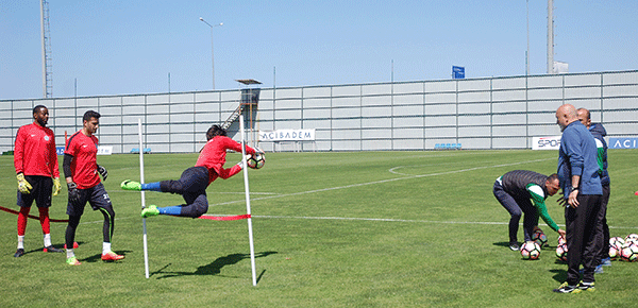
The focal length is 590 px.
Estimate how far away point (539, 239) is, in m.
9.52
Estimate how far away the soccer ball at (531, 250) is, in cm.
868.0
